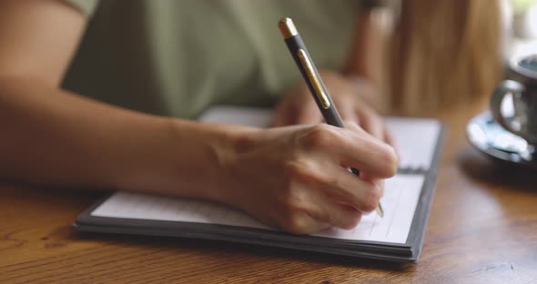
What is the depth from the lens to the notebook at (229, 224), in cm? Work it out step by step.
Edges: (77, 217), (421, 249)
True span across the view ≈ 21.9 cm
Apparent span = √((421 - 77)² + (249 - 217)²) = 345 px
Focal length ≈ 1100 px
Distance from the camera = focal length · true span / apparent span = 1100 · 21.9 / 345 = 69.8 cm
